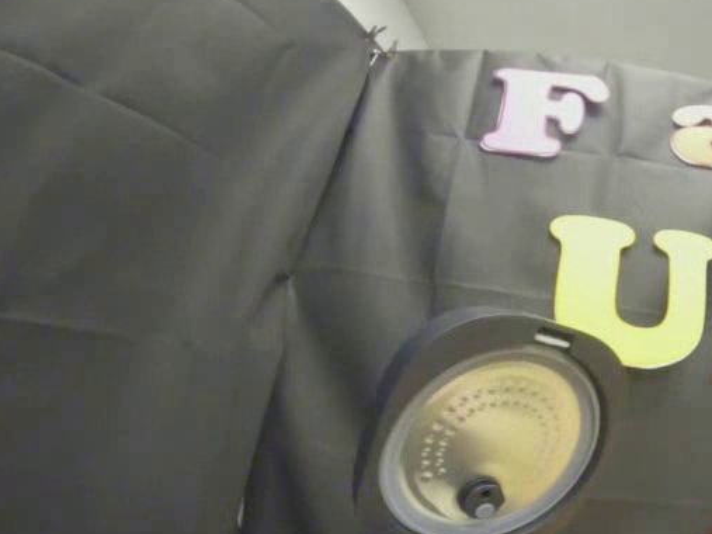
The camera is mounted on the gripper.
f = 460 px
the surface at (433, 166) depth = 1.063 meters
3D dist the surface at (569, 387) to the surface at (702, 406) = 0.566 meters
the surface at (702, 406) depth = 0.628 meters
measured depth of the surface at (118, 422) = 0.591 meters
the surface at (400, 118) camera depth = 1.160 meters
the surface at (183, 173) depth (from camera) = 0.759 meters
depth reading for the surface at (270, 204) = 0.939 meters
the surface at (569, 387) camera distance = 0.353 meters
